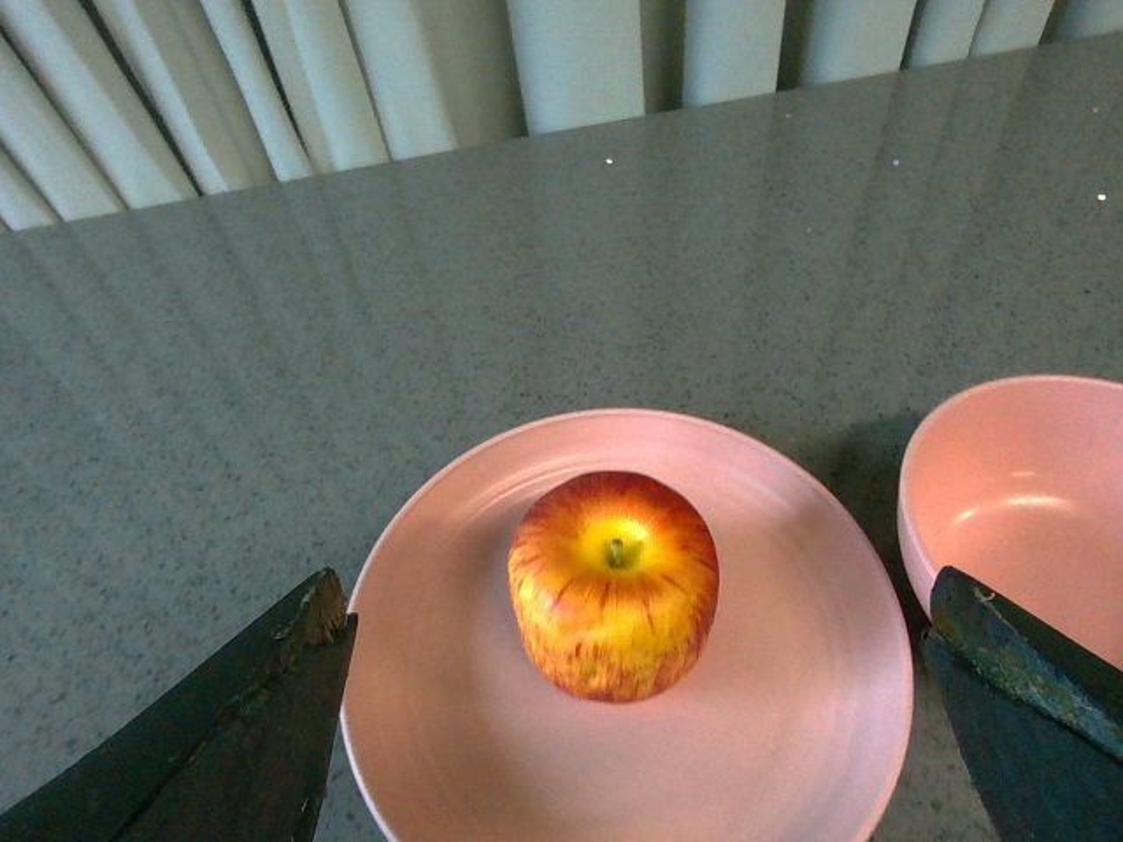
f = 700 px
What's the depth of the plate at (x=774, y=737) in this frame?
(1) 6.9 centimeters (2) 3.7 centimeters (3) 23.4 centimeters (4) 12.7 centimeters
3
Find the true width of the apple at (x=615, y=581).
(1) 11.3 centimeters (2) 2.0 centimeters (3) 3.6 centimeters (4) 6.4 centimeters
4
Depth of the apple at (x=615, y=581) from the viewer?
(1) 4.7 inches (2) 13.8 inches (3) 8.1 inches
3
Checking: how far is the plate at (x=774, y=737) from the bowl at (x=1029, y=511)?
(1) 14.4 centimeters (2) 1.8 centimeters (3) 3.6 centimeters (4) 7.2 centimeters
1
